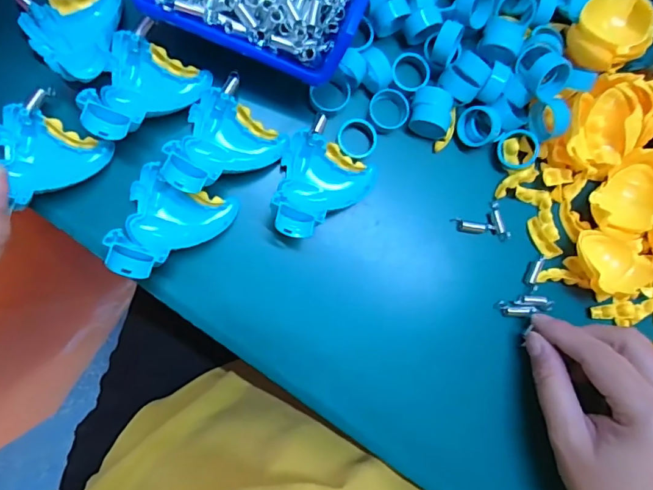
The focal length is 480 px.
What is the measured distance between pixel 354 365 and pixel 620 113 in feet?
0.76

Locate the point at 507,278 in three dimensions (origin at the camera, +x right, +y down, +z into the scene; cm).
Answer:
(12.1, 2.2, 31.4)

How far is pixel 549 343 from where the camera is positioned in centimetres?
28.7

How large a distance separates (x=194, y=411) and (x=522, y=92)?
323mm

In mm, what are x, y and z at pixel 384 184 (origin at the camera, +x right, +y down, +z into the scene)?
(38, -39, 309)

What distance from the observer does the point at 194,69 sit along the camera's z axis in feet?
0.96

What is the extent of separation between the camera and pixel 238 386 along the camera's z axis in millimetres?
384

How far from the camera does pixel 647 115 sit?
0.983 feet

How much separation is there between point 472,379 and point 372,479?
0.304 feet

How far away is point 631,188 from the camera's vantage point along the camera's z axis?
1.024 ft

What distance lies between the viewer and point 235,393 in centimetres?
37.5

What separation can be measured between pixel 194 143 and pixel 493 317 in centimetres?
22.1

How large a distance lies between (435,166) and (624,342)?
0.504ft

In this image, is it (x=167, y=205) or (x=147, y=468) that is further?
(x=147, y=468)

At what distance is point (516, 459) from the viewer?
31.2 cm

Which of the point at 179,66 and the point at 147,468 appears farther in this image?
the point at 147,468

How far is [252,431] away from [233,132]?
0.20 meters

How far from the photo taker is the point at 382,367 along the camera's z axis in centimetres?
31.6

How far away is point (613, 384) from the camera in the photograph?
25.4 cm

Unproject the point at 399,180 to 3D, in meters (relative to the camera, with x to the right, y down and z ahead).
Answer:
(0.048, -0.042, 0.312)
